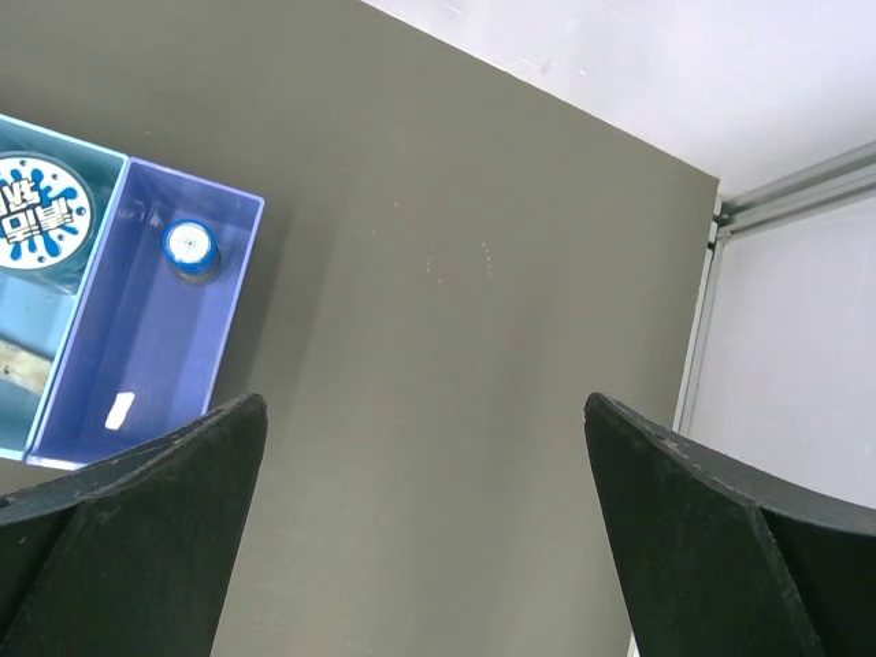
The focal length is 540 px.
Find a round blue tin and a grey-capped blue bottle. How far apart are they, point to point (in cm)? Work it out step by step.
Round blue tin: pixel (33, 204), depth ≈ 27.3 cm
Grey-capped blue bottle: pixel (188, 245), depth ≈ 30.0 cm
Difference across the image ≈ 7.0 cm
Depth difference = 30.0 - 27.3 = 2.7 cm
Total distance = sqrt(difference across the image^2 + depth difference^2) = sqrt(7.0^2 + 2.7^2) = 7.5 cm
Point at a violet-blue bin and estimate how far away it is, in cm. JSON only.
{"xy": [82, 396], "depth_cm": 31.6}
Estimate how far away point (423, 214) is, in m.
0.417
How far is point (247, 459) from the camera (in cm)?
13.3
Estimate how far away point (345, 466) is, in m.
0.381
